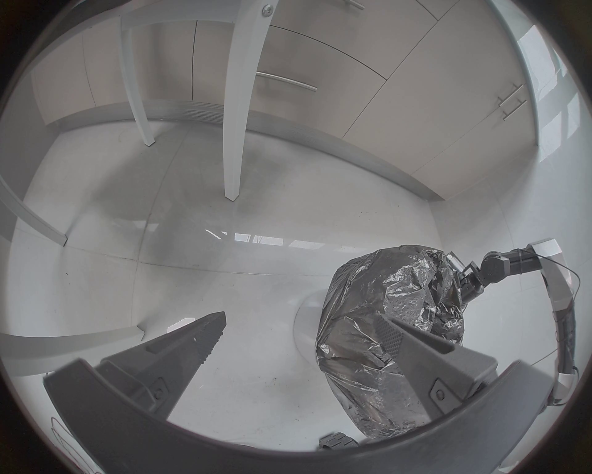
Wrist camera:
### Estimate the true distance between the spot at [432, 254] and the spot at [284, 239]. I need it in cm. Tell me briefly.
Just about 30.3 cm.

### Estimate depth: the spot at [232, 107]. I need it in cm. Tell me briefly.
It's roughly 16.2 cm from the lens.

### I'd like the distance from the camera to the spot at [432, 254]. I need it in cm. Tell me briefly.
Depth: 13.8 cm.

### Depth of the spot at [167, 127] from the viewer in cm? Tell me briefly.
Somewhere near 36.3 cm.

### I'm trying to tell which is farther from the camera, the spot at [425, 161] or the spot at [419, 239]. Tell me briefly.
The spot at [419, 239] lies farther out.

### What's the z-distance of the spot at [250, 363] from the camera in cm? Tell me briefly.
26.3 cm or so.

